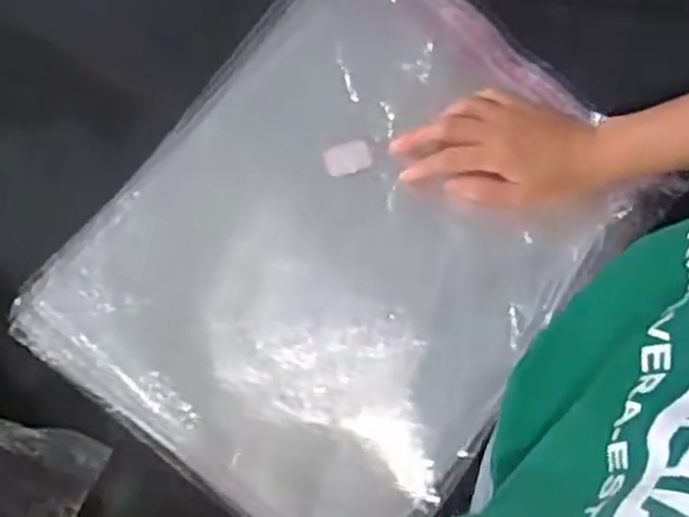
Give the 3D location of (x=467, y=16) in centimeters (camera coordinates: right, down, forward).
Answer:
(9.9, -19.5, 65.1)

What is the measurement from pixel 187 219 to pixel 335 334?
0.454 feet

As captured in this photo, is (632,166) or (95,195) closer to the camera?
(632,166)

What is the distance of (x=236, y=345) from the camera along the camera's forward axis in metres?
0.595

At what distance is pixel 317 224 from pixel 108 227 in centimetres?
15.4

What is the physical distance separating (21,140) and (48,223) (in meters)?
0.072

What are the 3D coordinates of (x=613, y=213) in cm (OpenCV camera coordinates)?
(20.2, -3.3, 60.7)

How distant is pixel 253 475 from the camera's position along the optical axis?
22.51 inches

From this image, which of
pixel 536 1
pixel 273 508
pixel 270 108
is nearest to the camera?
pixel 273 508

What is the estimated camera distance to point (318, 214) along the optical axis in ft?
2.046

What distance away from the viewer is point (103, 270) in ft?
1.927

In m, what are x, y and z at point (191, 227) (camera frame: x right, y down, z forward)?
(-0.113, -0.023, 0.600)

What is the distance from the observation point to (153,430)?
1.905ft

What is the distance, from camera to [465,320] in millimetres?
595

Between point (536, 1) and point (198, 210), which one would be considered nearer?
point (198, 210)

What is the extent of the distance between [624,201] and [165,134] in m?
0.356

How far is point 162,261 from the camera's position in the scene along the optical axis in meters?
0.595

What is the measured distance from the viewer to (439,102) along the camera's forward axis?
0.640m

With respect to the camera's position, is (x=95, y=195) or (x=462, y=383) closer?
(x=462, y=383)

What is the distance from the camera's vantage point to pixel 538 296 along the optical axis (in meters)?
0.597

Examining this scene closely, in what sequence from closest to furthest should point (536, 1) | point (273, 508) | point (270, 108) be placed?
1. point (273, 508)
2. point (270, 108)
3. point (536, 1)

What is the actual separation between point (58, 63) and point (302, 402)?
338 mm

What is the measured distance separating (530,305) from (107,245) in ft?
1.023
